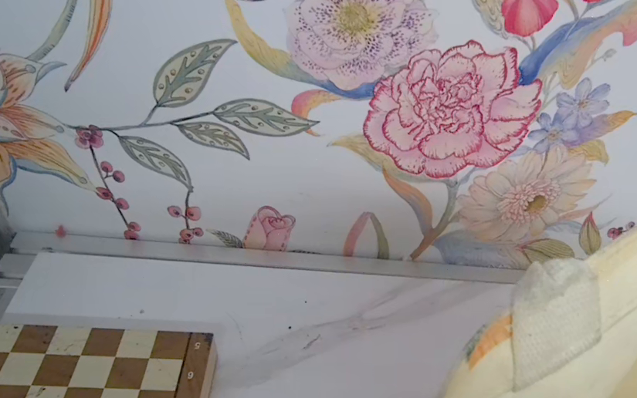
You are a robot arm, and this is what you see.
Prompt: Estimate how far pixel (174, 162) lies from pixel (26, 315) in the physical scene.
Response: Roughly 17.8 cm.

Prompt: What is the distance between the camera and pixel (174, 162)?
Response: Roughly 51.6 cm.

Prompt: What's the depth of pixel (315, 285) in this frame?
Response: Roughly 52.0 cm.

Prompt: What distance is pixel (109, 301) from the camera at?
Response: Roughly 49.8 cm.

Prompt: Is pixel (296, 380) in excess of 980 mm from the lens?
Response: No.

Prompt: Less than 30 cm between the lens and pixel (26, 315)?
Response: No.

